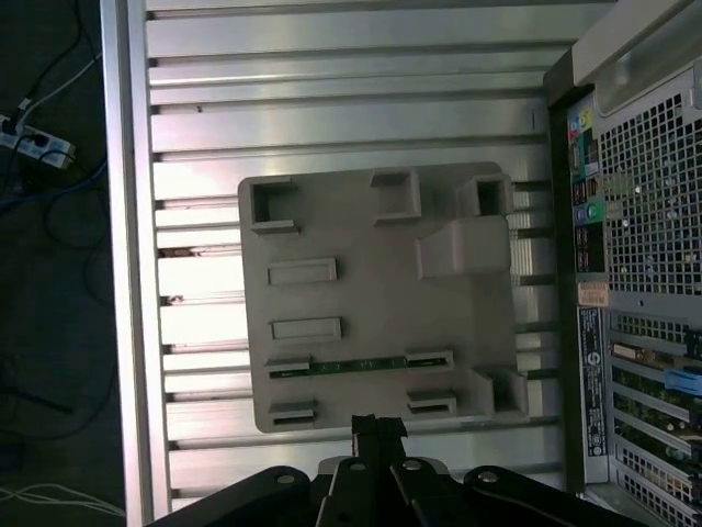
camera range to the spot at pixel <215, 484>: 14 inches
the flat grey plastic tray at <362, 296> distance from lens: 14 inches
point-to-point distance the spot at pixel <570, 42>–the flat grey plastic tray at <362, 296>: 11 inches
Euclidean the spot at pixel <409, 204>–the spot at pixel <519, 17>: 8 inches
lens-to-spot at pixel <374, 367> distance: 14 inches
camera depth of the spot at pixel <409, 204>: 13 inches
